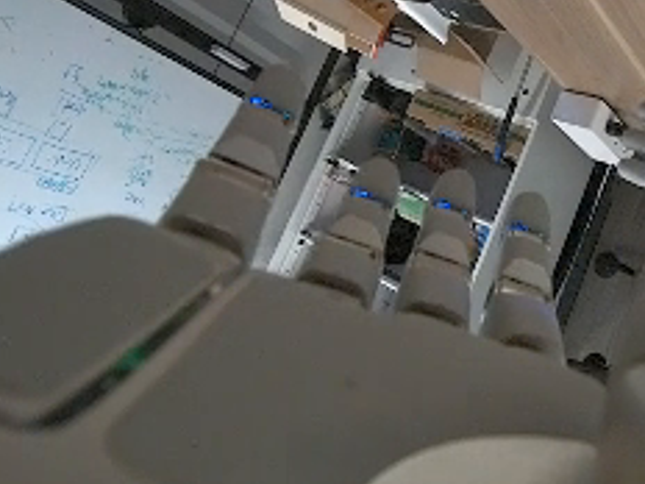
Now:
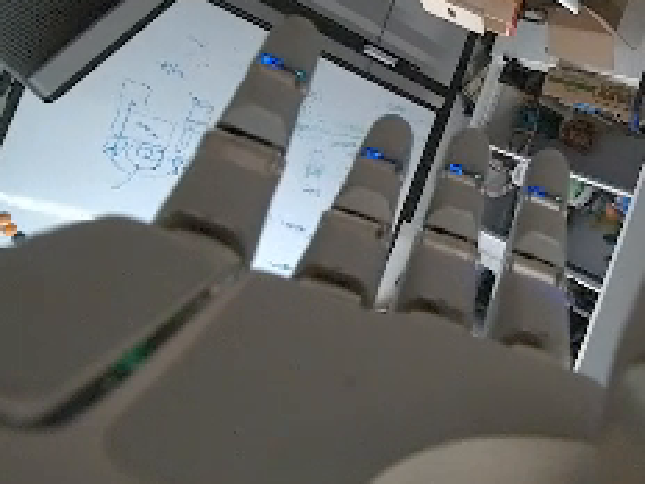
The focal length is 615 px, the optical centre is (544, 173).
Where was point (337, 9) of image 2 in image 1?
[185, 4]
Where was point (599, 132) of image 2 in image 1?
[462, 158]
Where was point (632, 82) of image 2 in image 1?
[498, 112]
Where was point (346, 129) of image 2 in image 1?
[185, 135]
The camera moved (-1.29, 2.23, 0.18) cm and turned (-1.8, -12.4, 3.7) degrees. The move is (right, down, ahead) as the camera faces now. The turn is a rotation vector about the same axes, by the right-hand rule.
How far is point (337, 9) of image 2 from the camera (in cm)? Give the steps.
In image 1: (185, 4)
Lens distortion: small, but non-square pixels can throw off triangulation
Depth by eye ≈ 201.5 cm
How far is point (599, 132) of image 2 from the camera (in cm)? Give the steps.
In image 1: (462, 158)
Lens distortion: small
Corrected for the turn = (462, 158) rotated by (1.8, 12.4, -3.7) degrees = (594, 140)
Parallax in y = 140 - 132 = 8 px, too small to triangulate
Depth by eye ≈ 247.0 cm
